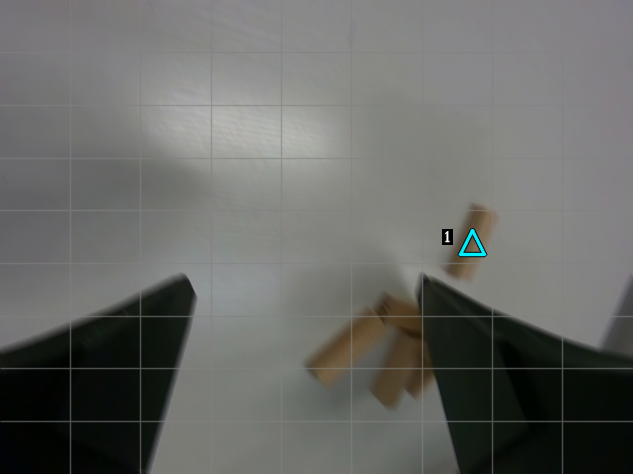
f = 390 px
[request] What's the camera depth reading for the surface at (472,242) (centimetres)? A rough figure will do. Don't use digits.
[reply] thirty-nine centimetres
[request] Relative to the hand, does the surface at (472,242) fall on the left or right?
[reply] right
